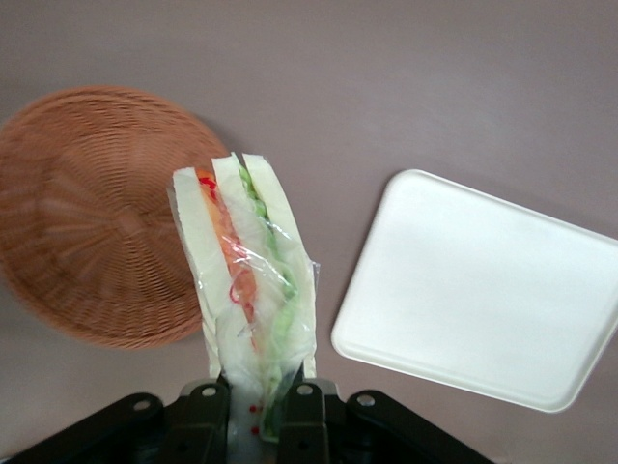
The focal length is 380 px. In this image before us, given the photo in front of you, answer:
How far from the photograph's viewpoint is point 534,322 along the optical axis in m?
0.52

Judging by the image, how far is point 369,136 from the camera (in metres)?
0.45

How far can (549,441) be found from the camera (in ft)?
1.87

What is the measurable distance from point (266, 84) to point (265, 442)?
0.40m

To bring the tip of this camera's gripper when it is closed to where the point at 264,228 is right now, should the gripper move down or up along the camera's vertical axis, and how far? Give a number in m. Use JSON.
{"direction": "up", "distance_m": 0.055}

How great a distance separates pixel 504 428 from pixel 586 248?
29.1cm

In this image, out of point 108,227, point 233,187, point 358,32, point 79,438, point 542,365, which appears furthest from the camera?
point 542,365

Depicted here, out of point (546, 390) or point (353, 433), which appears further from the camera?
point (546, 390)

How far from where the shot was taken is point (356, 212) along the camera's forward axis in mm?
472

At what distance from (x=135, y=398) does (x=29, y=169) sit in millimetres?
421

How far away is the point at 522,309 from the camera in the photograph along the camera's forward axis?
0.51m

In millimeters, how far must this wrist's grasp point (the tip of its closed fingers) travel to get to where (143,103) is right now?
327

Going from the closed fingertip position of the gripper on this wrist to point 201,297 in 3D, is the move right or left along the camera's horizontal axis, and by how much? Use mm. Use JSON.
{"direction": "left", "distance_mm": 26}

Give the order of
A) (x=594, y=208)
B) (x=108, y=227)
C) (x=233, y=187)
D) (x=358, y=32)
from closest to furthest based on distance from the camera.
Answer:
(x=233, y=187) < (x=358, y=32) < (x=108, y=227) < (x=594, y=208)

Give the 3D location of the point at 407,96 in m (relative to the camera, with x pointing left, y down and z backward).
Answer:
(-0.114, -0.166, -0.440)

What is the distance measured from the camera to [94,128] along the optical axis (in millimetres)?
417

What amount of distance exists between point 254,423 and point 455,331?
1.509 feet

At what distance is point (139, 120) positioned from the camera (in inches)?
16.04

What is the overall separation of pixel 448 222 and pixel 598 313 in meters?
0.26

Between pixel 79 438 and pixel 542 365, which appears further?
pixel 542 365

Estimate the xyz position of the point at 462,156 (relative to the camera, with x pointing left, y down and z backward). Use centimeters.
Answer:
(-18.5, -10.0, -46.0)

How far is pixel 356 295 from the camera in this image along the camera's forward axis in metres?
0.49

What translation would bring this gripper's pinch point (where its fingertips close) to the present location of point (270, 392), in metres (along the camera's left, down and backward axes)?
(0.001, -0.002, 0.044)

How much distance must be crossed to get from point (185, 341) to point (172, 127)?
0.28 meters

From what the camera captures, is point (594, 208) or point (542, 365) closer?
point (594, 208)

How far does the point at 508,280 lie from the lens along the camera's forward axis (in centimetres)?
50.0

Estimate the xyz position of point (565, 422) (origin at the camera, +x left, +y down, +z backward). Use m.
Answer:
(-0.383, 0.280, -0.562)
